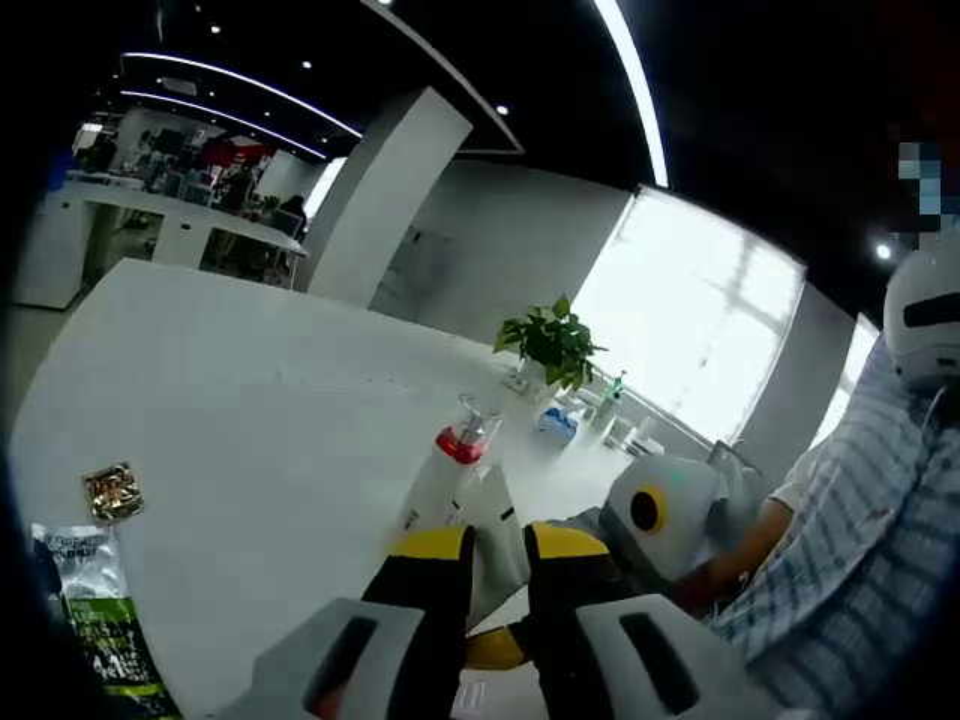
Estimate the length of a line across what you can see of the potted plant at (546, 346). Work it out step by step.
Actual size ~ 32.1 cm
Edges: (525, 317), (576, 387)
Size in pixels = sqrt((576 - 525)**2 + (387 - 317)**2) = 87 px
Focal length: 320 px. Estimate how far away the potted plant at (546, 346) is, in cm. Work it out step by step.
Distance = focal length * actual size / size in pixels = 320 * 32.1 / 87 = 118.1 cm
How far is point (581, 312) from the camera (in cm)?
248.1
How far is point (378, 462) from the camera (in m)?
0.38
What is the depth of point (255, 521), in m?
0.19
